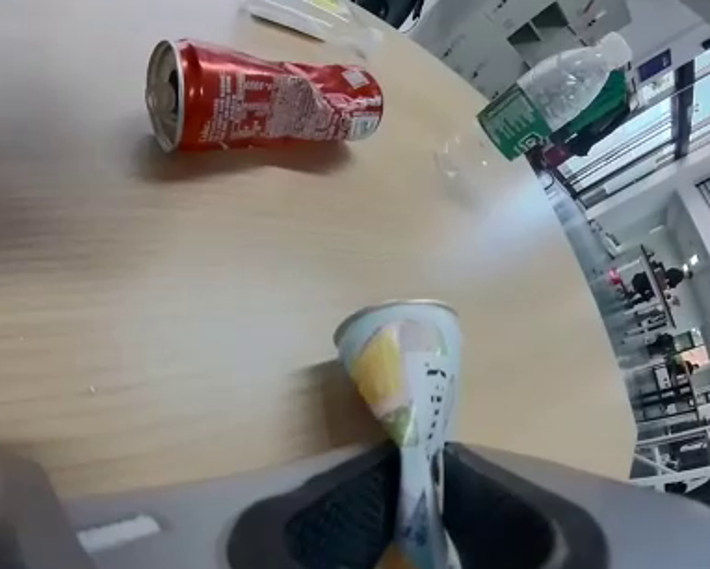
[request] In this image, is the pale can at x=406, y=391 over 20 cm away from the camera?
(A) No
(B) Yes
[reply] (A)
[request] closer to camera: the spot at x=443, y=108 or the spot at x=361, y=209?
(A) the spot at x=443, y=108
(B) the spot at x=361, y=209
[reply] (B)
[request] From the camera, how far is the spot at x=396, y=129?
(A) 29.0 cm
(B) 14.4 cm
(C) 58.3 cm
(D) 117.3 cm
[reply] (A)
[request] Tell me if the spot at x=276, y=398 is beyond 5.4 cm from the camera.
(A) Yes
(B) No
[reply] (A)
